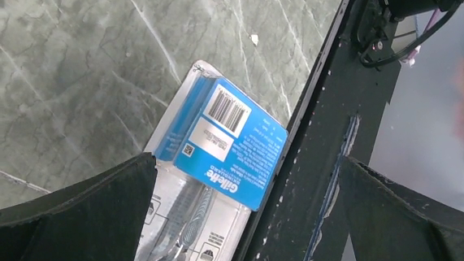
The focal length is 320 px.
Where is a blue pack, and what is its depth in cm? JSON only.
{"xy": [223, 140], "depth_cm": 22.3}
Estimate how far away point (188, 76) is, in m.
0.23
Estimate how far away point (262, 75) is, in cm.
27.7
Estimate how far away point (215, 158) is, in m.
0.22
